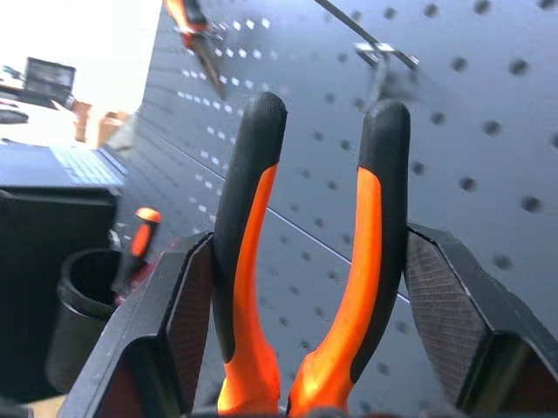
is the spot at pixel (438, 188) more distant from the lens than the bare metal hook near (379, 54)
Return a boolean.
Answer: false
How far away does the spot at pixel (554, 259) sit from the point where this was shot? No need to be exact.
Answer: 125 millimetres
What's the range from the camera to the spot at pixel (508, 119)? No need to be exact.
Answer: 142 millimetres
